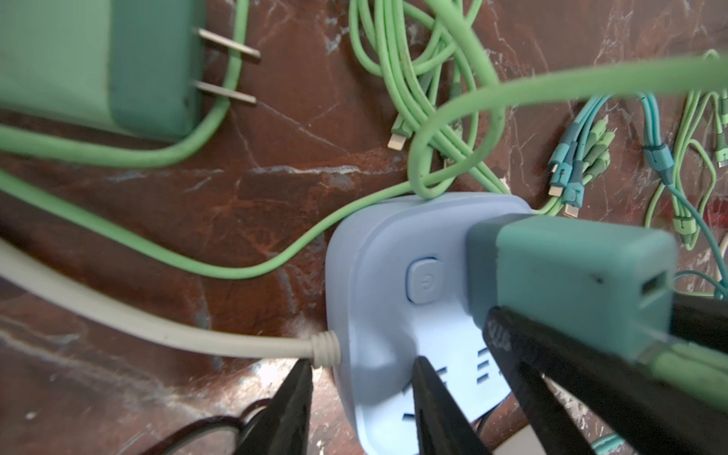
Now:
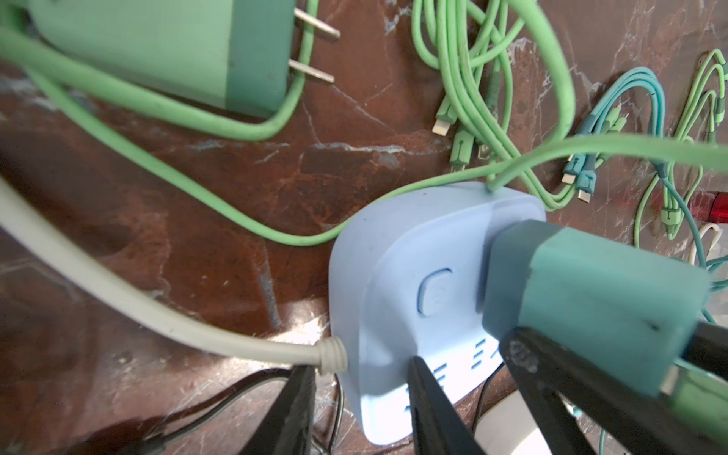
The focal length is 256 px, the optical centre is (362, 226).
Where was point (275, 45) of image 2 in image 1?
[168, 66]
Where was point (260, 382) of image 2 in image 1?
[201, 432]
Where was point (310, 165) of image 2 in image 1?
[248, 190]
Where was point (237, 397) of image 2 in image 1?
[173, 451]
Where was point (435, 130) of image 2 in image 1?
[389, 145]
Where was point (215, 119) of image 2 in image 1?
[106, 148]
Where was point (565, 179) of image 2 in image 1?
[552, 191]
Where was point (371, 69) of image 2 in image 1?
[313, 89]
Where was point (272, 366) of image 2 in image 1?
[216, 413]
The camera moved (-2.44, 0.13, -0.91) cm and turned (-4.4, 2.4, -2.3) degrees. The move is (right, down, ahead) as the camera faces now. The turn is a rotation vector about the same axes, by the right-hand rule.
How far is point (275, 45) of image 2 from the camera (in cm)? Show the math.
In image 1: (168, 66)
Lens distortion: small, but non-square pixels can throw off triangulation
Depth by eye ≈ 6.5 cm
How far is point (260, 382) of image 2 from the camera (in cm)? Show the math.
In image 1: (201, 432)
Lens distortion: small, but non-square pixels can throw off triangulation
Depth by eye ≈ 10.5 cm
